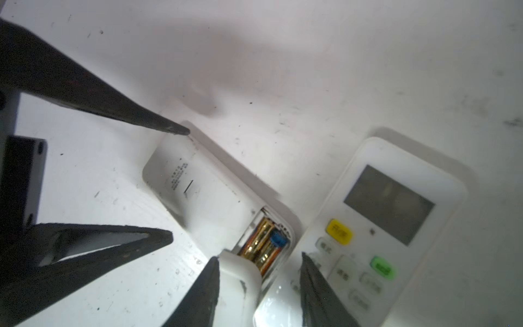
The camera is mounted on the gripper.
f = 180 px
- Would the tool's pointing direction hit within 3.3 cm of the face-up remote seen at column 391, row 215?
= Nope
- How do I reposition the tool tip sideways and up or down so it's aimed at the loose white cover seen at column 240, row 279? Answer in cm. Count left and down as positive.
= [1.1, 2.6]
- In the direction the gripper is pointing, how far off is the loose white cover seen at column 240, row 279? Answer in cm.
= 1.0
